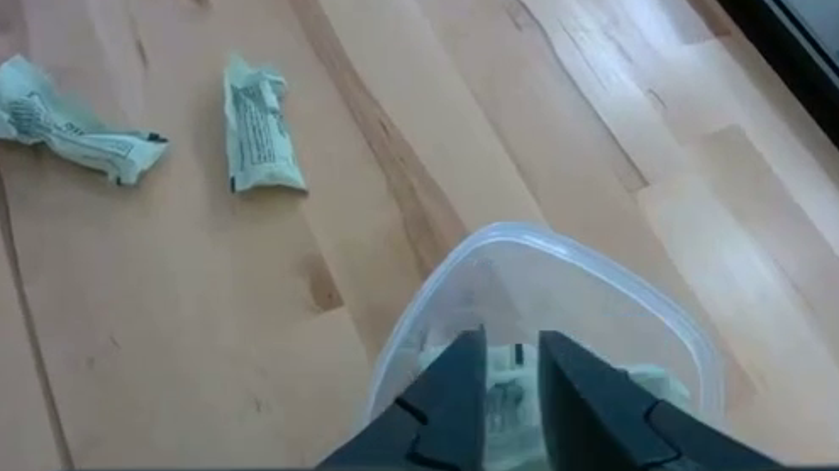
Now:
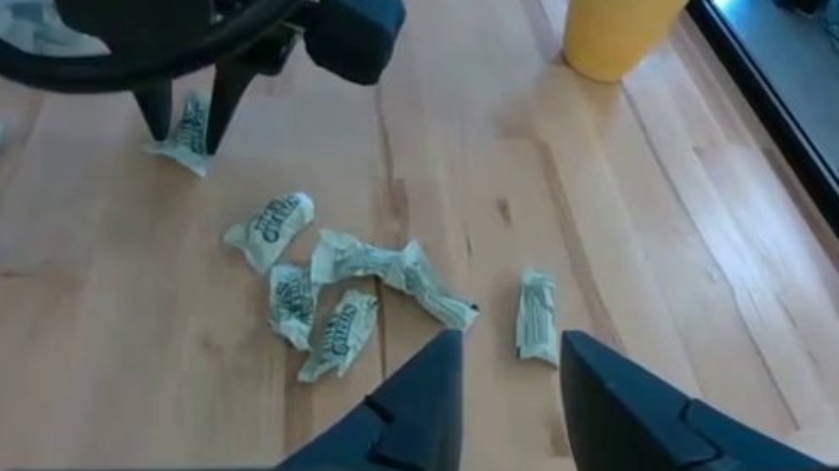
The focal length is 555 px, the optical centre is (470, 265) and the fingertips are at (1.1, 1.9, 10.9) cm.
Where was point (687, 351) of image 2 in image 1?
[494, 126]
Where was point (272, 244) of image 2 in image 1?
out of view
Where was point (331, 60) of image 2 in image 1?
out of view
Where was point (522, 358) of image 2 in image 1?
[240, 190]
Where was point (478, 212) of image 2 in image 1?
[152, 0]
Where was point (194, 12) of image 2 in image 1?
out of view
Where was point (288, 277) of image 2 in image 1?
out of view
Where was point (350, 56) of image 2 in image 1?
out of view
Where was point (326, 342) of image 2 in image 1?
out of view
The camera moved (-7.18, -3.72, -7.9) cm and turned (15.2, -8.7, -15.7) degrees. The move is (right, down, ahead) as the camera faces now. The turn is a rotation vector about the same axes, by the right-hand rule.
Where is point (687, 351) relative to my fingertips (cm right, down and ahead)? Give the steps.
In image 1: (494, 126)
Lens distortion: small
Corrected for the turn = (494, 126) rotated by (-15.2, 8.7, 15.7) degrees = (594, 296)
Shift in x = 594 − 687 = -93 px
Pixels from centre = 594 − 470 = 124 px
Depth = (focal length × move right − pixels from centre × move ahead) ÷ shift = (555 × (-7.18) − 124 × (-7.9)) ÷ (-93) = (-3984.9 − (-979.6)) ÷ (-93) = -3005.3 ÷ (-93) = 32.3 cm
Right of the camera = (x − centre x) × depth ÷ focal length = (687 − 470) × 32.3 ÷ 555 = 12.6 cm
Down from the camera = (y − centre y) × depth ÷ focal length = (351 − 265) × 32.3 ÷ 555 = 5.0 cm
Offset = (right, down, depth) − fingertips = (12.6, 5.0, 32.3) − (1.1, 1.9, 10.9) = (11.5, 3.1, 21.4) cm
Between the fingers? no
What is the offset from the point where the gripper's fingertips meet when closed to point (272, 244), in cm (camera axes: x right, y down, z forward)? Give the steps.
In image 1: out of view, so can't triangulate
Depth ≈ 27.7 cm
Right of the camera = (x − centre x) × depth ÷ focal length = (272 − 470) × 27.7 ÷ 555 = -9.9 cm
Down from the camera = (y − centre y) × depth ÷ focal length = (244 − 265) × 27.7 ÷ 555 = -1.0 cm
Offset = (right, down, depth) − fingertips = (-9.9, -1.0, 27.7) − (1.1, 1.9, 10.9) = (-11.0, -2.9, 16.8) cm
Between the fingers? no
